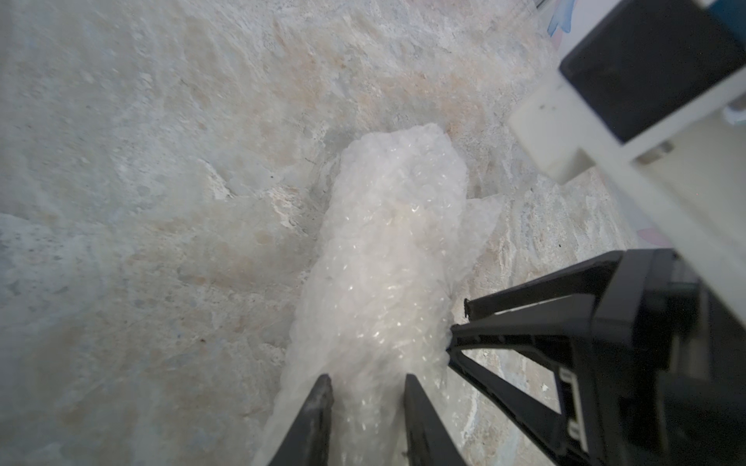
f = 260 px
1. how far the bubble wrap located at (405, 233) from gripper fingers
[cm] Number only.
6.2
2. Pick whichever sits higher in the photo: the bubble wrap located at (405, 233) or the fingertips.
the bubble wrap located at (405, 233)
